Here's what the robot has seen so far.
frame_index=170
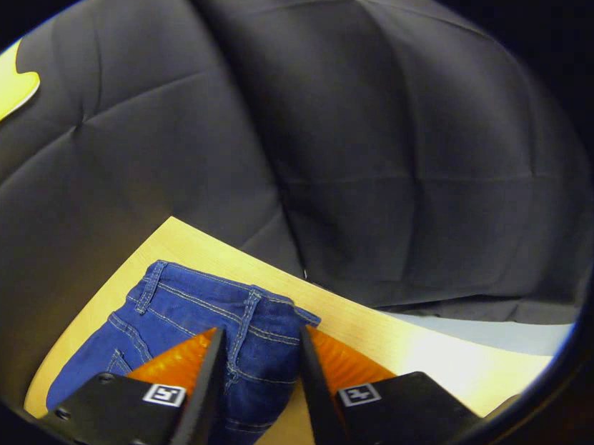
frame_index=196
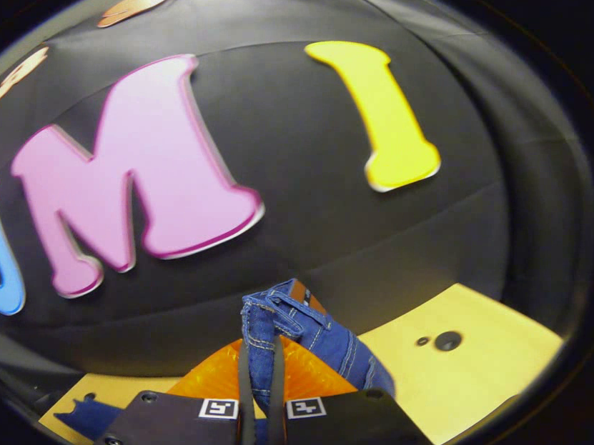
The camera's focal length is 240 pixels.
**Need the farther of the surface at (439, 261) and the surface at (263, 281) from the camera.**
the surface at (439, 261)

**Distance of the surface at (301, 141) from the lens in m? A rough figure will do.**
0.27 metres

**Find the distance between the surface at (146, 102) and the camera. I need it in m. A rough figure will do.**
0.20 metres

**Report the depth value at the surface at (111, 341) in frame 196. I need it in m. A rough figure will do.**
0.24 metres

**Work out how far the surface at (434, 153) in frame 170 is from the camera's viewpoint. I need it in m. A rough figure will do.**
0.38 metres

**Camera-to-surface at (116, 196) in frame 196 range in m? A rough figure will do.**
0.21 metres

